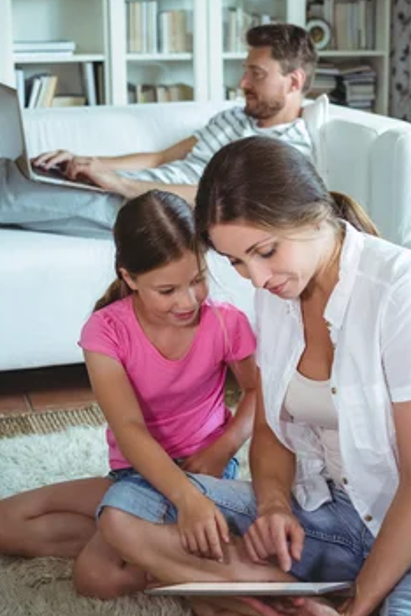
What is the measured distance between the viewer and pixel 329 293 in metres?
1.51

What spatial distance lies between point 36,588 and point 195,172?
1532 mm

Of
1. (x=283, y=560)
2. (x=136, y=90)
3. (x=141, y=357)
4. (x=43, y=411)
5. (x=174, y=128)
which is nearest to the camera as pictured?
(x=283, y=560)

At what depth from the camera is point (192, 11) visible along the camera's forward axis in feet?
15.2

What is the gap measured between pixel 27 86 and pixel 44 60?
0.13m

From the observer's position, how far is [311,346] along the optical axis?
1.55 m

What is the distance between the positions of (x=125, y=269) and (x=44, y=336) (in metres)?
1.04

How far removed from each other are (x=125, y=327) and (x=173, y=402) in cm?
15

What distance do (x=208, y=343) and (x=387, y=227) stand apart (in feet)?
3.42

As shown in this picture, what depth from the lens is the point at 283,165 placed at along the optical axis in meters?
1.37

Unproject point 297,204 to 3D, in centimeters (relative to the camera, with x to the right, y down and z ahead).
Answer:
(11, -13, 137)

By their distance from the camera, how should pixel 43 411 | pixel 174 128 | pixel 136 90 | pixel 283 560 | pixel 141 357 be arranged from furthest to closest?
pixel 136 90, pixel 174 128, pixel 43 411, pixel 141 357, pixel 283 560

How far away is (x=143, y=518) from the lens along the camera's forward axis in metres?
1.64

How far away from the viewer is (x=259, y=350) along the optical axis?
62.8 inches

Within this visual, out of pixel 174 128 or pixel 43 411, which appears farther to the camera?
pixel 174 128

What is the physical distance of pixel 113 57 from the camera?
456cm

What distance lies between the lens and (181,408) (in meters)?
1.86

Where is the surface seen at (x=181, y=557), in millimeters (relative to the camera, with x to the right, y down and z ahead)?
(-33, 351, 1617)

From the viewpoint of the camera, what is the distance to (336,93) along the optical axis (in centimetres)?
492

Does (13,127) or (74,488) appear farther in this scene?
(13,127)

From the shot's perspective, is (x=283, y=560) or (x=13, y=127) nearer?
(x=283, y=560)

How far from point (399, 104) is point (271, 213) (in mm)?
3669

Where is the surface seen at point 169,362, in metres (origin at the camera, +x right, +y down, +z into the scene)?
(-0.06, 0.09, 1.80)
